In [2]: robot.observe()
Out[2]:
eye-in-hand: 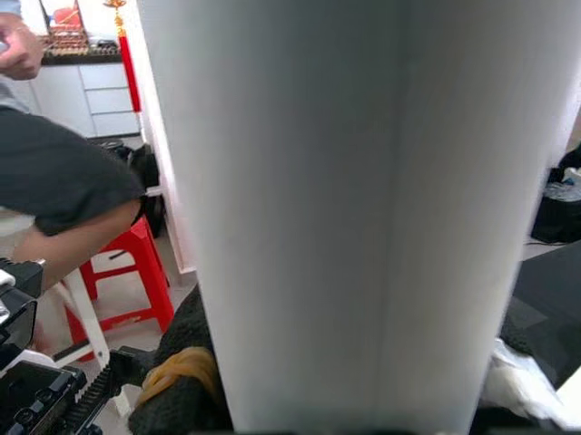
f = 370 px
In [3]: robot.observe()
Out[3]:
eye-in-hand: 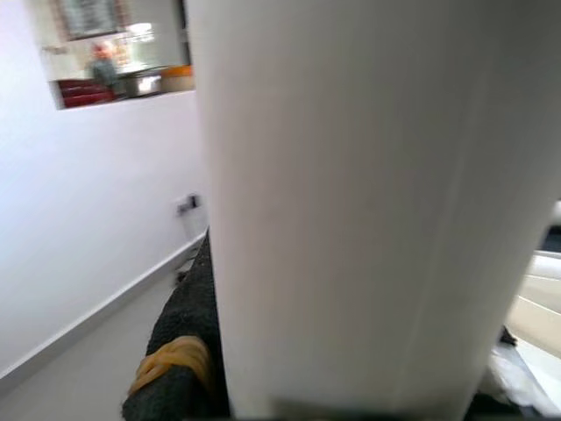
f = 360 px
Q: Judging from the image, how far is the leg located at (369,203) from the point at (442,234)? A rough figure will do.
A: 10 mm.
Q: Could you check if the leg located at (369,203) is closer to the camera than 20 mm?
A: No.
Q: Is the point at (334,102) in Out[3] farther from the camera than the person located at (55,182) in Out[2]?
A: No.
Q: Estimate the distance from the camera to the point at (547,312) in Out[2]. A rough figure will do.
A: 345 mm.
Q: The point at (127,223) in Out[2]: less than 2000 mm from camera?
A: Yes.
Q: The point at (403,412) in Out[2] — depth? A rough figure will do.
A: 62 mm.
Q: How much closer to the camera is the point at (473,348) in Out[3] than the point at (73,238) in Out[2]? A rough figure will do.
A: 575 mm.
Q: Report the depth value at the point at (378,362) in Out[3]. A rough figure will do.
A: 54 mm.
